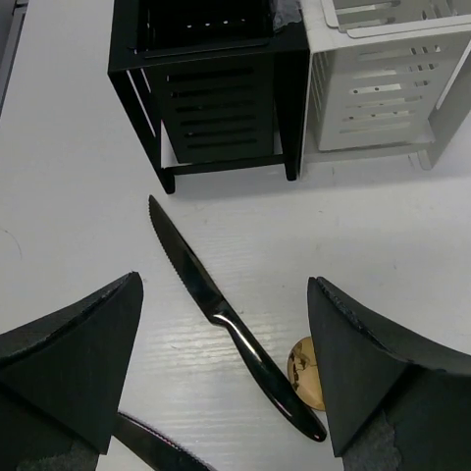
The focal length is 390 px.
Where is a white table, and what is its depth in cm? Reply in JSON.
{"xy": [54, 196], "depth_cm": 32.9}
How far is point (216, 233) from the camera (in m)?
0.303
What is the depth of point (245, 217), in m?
0.306
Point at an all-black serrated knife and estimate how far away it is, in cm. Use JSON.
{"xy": [221, 312], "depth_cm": 27.4}
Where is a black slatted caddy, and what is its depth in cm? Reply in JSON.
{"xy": [211, 98], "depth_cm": 23.5}
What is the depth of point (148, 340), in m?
0.274
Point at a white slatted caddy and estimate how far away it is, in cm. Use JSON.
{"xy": [396, 79], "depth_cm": 22.9}
